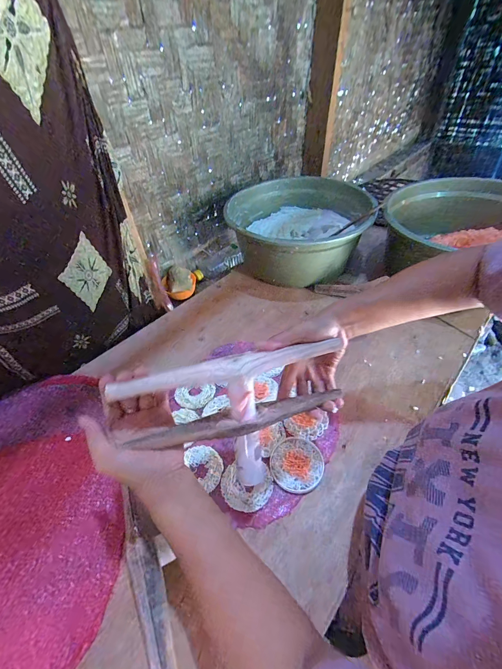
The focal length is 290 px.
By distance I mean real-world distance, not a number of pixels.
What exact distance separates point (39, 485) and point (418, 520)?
544mm

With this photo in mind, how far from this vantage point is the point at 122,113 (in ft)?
2.11

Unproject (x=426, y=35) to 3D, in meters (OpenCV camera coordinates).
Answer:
(0.895, -1.524, 1.455)

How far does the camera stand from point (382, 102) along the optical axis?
133.7 cm

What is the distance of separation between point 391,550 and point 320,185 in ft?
3.16

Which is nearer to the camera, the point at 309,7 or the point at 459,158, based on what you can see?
the point at 309,7

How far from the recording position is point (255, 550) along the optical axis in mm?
400

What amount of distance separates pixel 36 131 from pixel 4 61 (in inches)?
3.22

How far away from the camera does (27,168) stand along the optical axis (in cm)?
47.2

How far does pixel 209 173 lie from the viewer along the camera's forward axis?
0.89 m

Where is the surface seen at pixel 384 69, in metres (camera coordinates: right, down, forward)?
(0.562, -1.115, 1.203)

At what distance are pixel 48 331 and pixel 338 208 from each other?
88.7cm

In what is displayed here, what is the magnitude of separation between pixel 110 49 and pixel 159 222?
1.194 feet

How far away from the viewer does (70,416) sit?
55.4 centimetres

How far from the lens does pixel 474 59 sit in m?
1.75

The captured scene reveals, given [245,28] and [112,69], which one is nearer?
[112,69]

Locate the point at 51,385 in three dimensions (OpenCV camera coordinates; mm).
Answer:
(-427, 109, 613)

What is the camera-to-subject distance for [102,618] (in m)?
0.36

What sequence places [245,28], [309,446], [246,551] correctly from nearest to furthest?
[246,551], [309,446], [245,28]

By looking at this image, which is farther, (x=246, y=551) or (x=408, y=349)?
(x=408, y=349)

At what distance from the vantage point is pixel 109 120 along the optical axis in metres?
0.63

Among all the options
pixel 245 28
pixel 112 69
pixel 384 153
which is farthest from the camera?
pixel 384 153

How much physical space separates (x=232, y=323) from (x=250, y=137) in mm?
664
